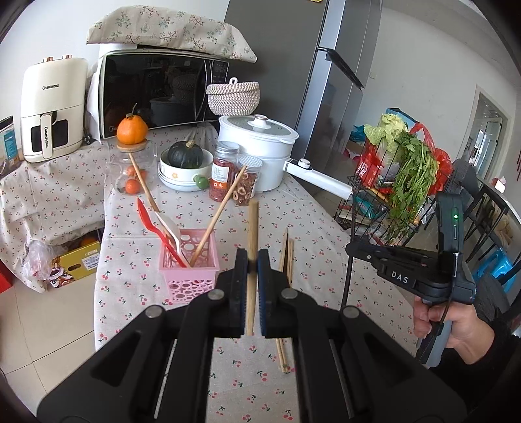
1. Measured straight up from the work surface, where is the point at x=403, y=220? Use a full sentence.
Relative to the work surface, the height of the point at x=403, y=220 is 11.2 cm.
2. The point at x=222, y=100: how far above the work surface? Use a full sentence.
The point at x=222, y=100 is 22.9 cm above the work surface.
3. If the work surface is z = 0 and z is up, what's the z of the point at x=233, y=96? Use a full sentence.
Relative to the work surface, the height of the point at x=233, y=96 is 24.6 cm.
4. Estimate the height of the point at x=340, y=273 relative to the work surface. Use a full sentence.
Relative to the work surface, the height of the point at x=340, y=273 is 0.0 cm.
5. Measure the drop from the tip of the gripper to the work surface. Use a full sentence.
To bring its tips level with the work surface, the hand must descend 20.2 cm.
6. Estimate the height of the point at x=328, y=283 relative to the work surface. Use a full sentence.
Relative to the work surface, the height of the point at x=328, y=283 is 0.0 cm.
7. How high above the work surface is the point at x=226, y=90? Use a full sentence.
Measured up from the work surface, the point at x=226, y=90 is at 26.2 cm.
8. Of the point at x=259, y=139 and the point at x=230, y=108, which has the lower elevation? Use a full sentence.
The one that's lower is the point at x=259, y=139.
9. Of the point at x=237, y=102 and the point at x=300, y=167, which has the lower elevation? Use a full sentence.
Of the point at x=237, y=102 and the point at x=300, y=167, the point at x=300, y=167 is lower.
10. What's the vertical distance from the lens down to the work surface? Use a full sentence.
The lens's height over the work surface is 30.4 cm.
